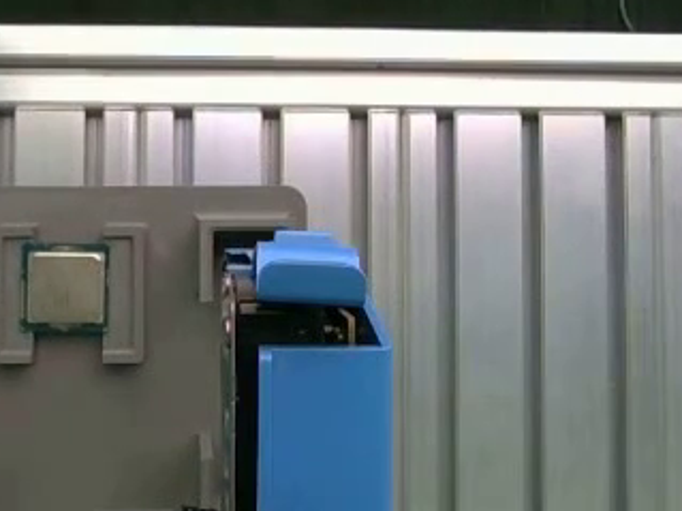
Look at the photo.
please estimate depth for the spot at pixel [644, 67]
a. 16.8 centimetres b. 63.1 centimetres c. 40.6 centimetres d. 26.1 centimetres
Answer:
c
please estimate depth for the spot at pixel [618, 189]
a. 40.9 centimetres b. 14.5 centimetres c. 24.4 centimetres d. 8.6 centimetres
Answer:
a
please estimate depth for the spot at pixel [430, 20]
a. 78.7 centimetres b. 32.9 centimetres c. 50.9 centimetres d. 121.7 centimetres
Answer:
d
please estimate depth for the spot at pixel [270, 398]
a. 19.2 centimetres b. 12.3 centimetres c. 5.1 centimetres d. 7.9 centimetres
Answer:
b
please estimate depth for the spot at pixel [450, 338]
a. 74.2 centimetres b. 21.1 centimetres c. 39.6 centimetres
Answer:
c
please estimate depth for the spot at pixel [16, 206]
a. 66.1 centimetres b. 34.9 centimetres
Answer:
b
